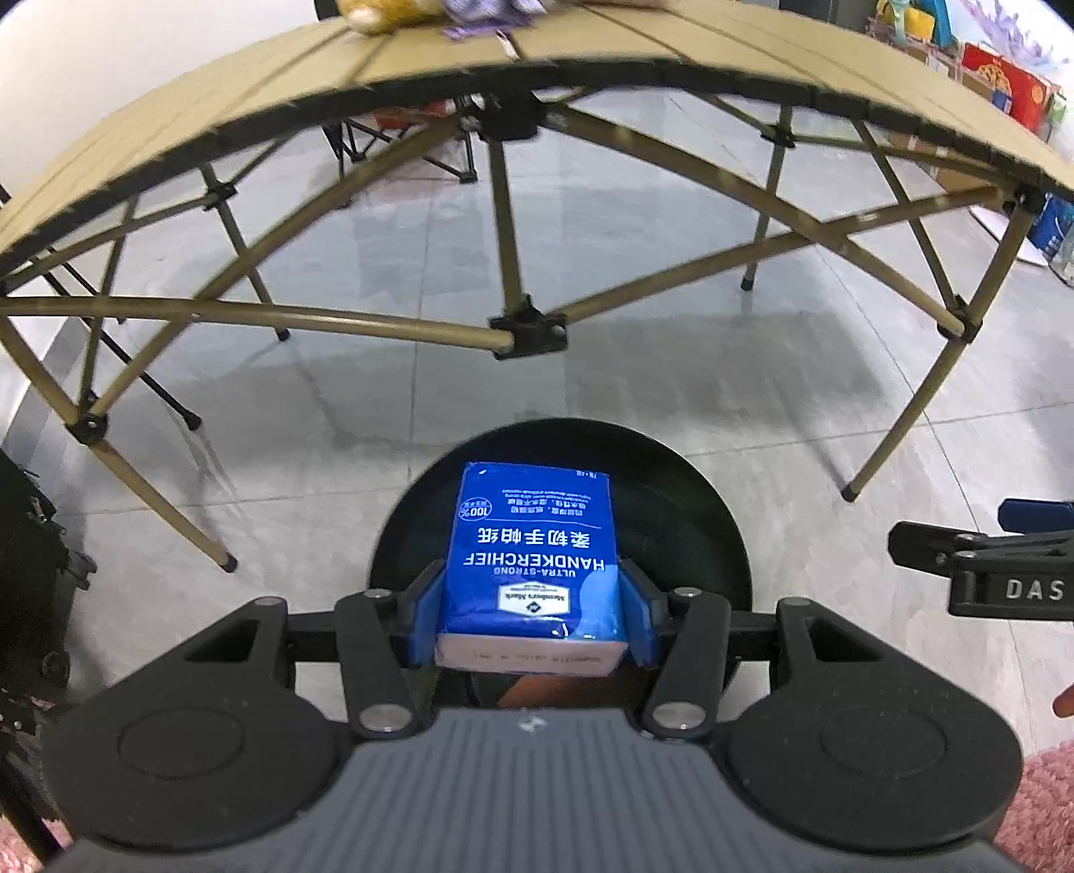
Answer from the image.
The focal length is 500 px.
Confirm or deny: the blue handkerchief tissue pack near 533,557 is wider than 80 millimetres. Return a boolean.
false
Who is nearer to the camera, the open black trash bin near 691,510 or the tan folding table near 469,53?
Looks like the tan folding table.
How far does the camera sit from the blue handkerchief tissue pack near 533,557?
About 14.0 centimetres from the camera.
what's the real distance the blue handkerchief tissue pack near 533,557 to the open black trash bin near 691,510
It comes to 19.0 centimetres.
